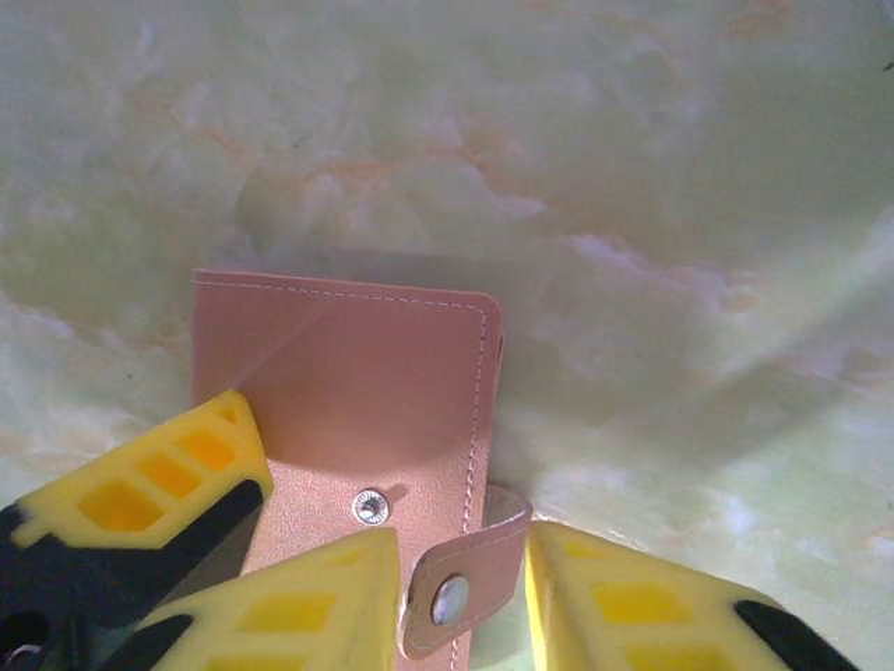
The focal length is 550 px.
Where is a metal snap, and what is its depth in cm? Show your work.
Position in the image: (451, 597)
Edges: (439, 623), (462, 576)
Size in pixels = sqrt((462 - 439)**2 + (623 - 576)**2) = 52 px
True size ~ 1.0 cm
Distance = focal length * true size / size in pixels = 550 * 1.0 / 52 = 10.6 cm
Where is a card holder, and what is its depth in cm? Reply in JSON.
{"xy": [368, 380], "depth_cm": 12.5}
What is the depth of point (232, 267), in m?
0.140
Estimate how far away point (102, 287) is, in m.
0.148
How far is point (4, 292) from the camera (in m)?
0.154
